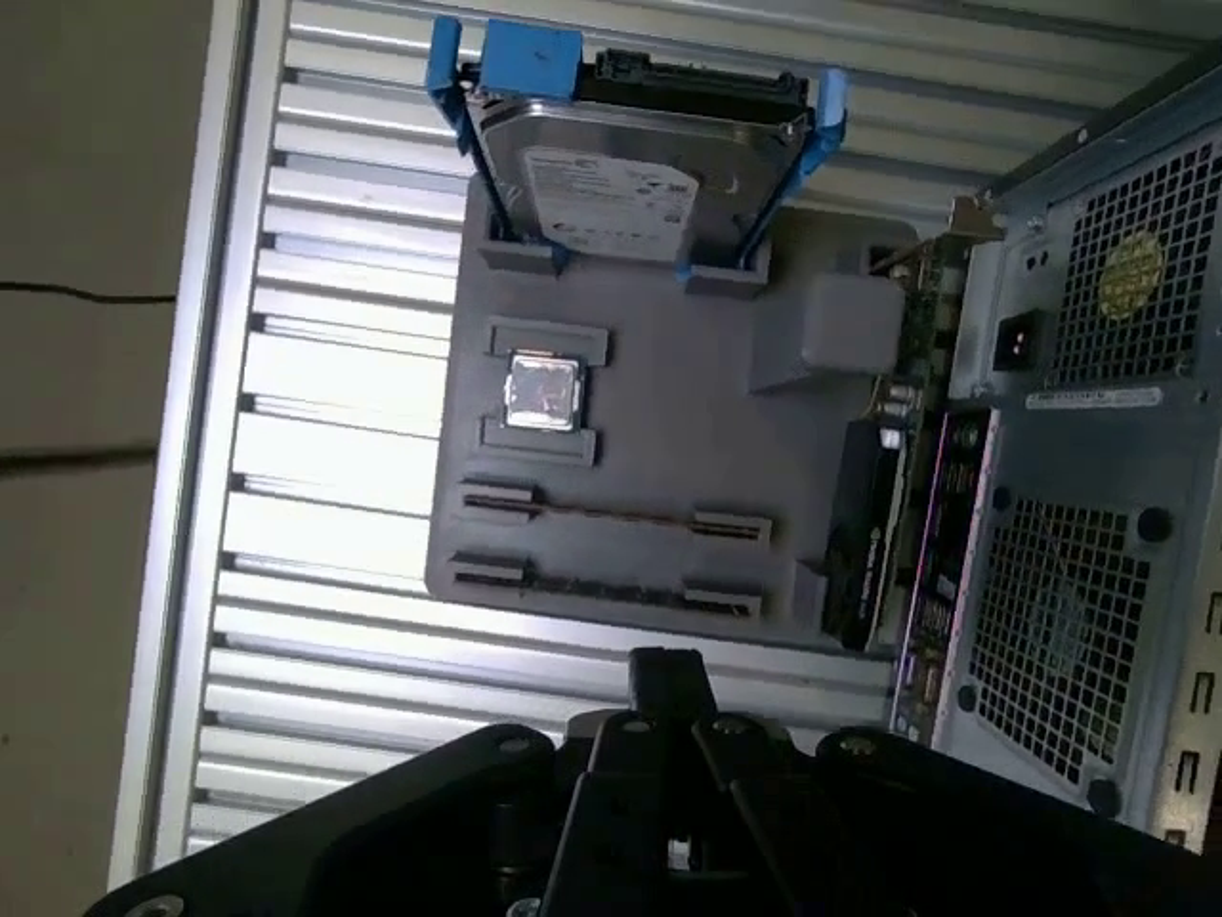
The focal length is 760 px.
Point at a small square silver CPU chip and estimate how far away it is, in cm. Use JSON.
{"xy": [541, 383], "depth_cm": 34.6}
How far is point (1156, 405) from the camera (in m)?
0.222
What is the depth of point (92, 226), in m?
1.095
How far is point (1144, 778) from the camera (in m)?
0.207
